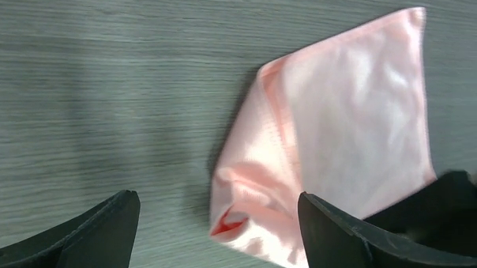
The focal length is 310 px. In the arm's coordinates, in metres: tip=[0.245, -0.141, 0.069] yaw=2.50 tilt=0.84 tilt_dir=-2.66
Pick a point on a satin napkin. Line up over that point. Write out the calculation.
Satin napkin: pixel (330, 125)
Going straight down, the gripper lands at: (180, 179)
Offset right in the picture ≈ 0.125 m
Offset up in the picture ≈ 0.033 m
Picture right, in the arm's axes = (cos(yaw), sin(yaw)) = (cos(2.50), sin(2.50)) = (-0.801, 0.598)
Picture up, in the arm's axes = (-sin(yaw), cos(yaw)) = (-0.598, -0.801)
Move = offset right × picture right + offset up × picture up = 0.125 × (-0.801, 0.598) + 0.033 × (-0.598, -0.801) = (-0.120, 0.048) m
Goal = tip + move = (0.245, -0.141) + (-0.120, 0.048) = (0.125, -0.093) m
Length of the move = √((-0.120)² + 0.048²) = 0.129 m
Lined up to begin with (within 0.02 m)? 0.129 ≥ 0.02, so no
